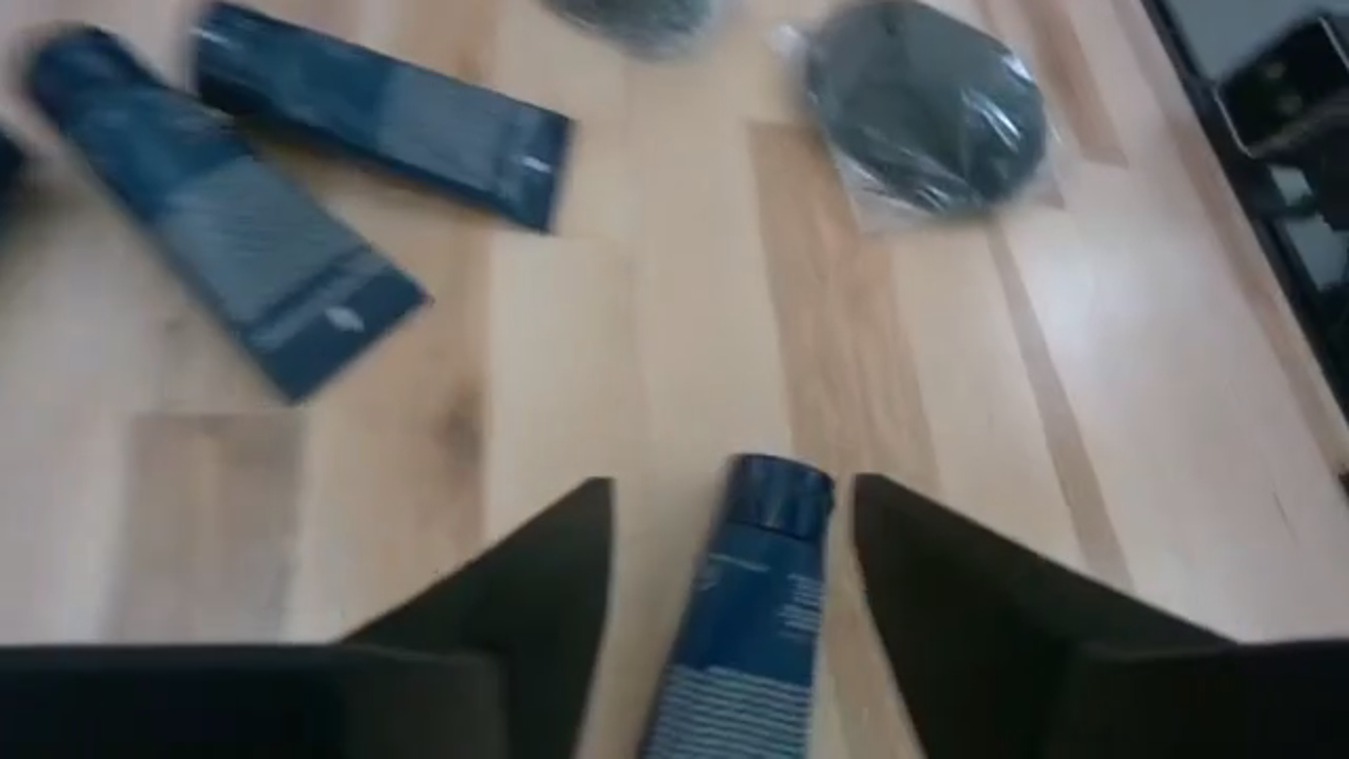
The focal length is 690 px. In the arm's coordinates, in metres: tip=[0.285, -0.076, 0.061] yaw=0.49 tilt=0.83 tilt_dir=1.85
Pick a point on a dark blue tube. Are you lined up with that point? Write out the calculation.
Dark blue tube: at (743, 618)
Going straight down, the gripper lands at: (645, 597)
Offset right in the picture ~ 0.020 m
Offset up in the picture ~ -0.009 m
Picture right, in the arm's axes = (cos(yaw), sin(yaw)) = (cos(0.49), sin(0.49)) = (0.882, 0.471)
Picture up, in the arm's axes = (-sin(yaw), cos(yaw)) = (-0.471, 0.882)
Move = offset right * picture right + offset up * picture up = 0.020 * (0.882, 0.471) + (-0.009) * (-0.471, 0.882) = (0.022, 0.001) m
Target = tip + move = (0.285, -0.076) + (0.022, 0.001) = (0.307, -0.075) m
Distance to move = sqrt(0.022**2 + 0.001**2) = 0.022 m
Lined up (within 0.02 m)? 0.022 >= 0.02, so no
